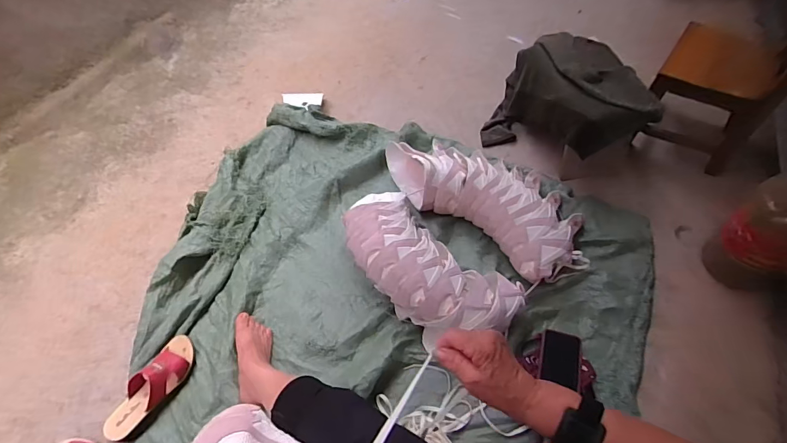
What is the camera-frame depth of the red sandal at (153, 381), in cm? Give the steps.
Edges: (192, 344), (103, 433)
True size across the line of sight ≈ 27.5 cm
Size in the image = sqrt((192 - 103)^2 + (433 - 344)^2) = 126 px
Focal length ≈ 410 px
Distance = focal length * true size / size in the image = 410 * 27.5 / 126 = 89.5 cm
